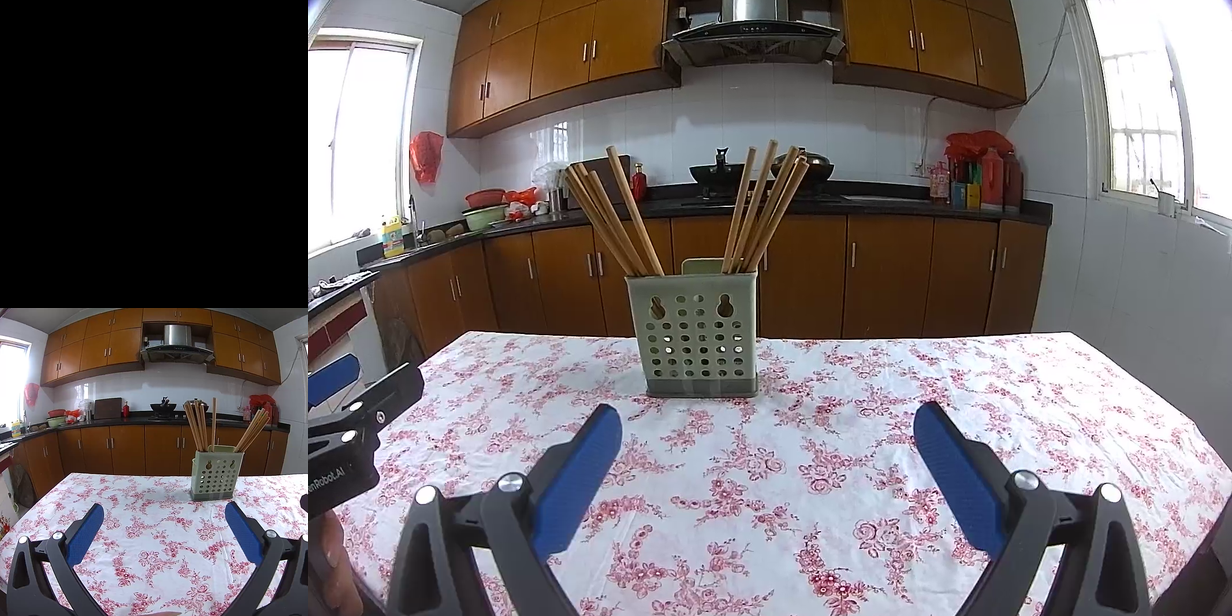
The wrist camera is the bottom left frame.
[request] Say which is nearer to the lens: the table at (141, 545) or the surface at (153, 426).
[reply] the table at (141, 545)
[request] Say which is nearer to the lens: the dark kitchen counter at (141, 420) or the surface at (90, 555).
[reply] the surface at (90, 555)
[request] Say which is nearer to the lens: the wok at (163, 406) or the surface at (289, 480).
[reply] the surface at (289, 480)
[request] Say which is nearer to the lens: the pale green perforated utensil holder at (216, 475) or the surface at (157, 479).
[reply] the pale green perforated utensil holder at (216, 475)
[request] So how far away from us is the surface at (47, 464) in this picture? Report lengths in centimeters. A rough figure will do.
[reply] roughly 135 cm
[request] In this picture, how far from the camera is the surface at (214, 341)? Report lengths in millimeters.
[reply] roughly 1228 mm
